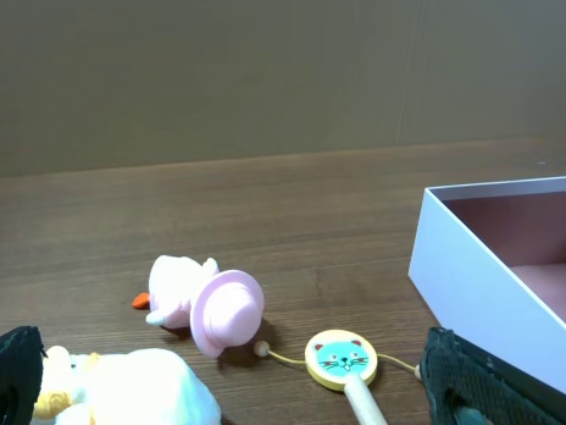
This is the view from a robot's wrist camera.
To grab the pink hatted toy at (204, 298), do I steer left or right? Pretty sure it's left.
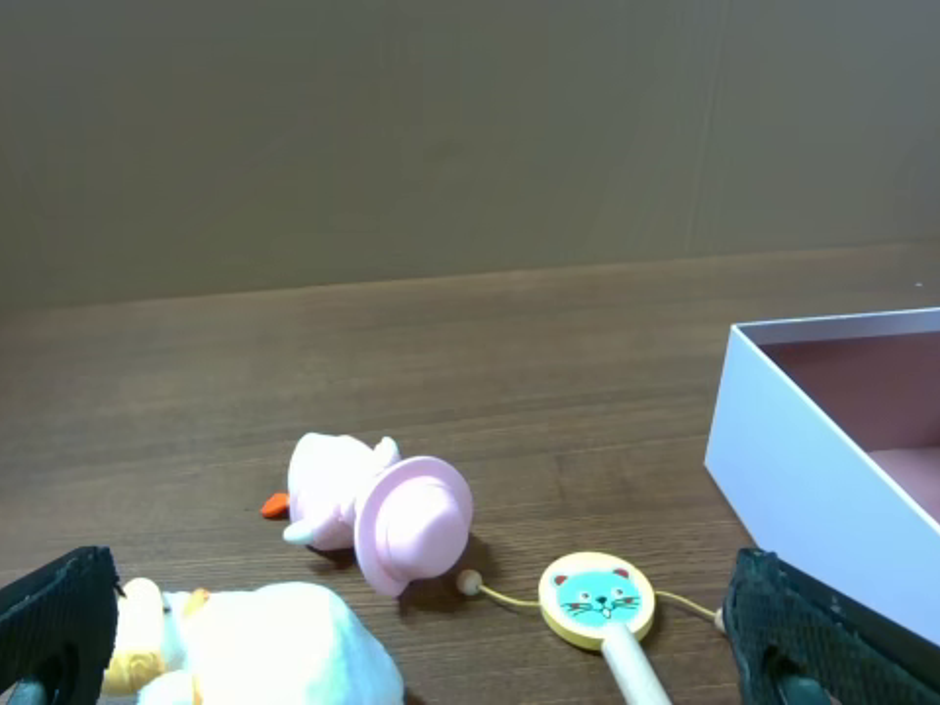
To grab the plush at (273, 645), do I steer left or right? Pretty sure it's left.
